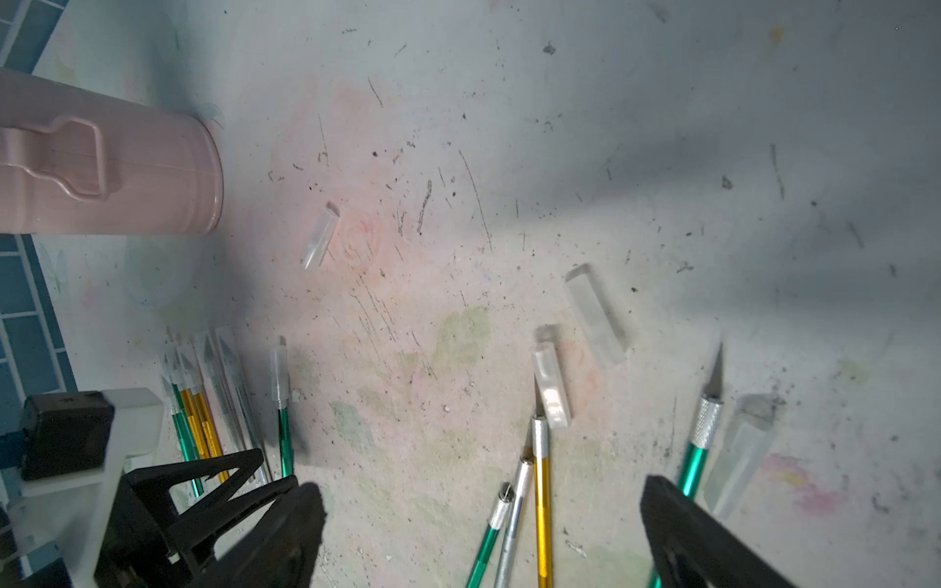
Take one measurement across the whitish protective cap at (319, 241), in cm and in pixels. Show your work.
Physical span ≈ 4.6 cm
Edge pixels: (308, 269), (332, 209)
Span in pixels = √((332 − 308)² + (269 − 209)²) = 65 px
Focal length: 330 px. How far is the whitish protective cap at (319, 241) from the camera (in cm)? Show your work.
Distance from the camera = focal length × physical span ÷ span in pixels = 330 × 4.6 ÷ 65 = 23.4 cm
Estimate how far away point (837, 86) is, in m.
0.11
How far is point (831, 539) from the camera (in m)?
0.13
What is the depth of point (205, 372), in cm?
32.4
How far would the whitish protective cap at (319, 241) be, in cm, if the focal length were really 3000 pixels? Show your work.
Distance from the camera = focal length × physical span ÷ span in pixels = 3000 × 4.6 ÷ 65 = 212.3 cm
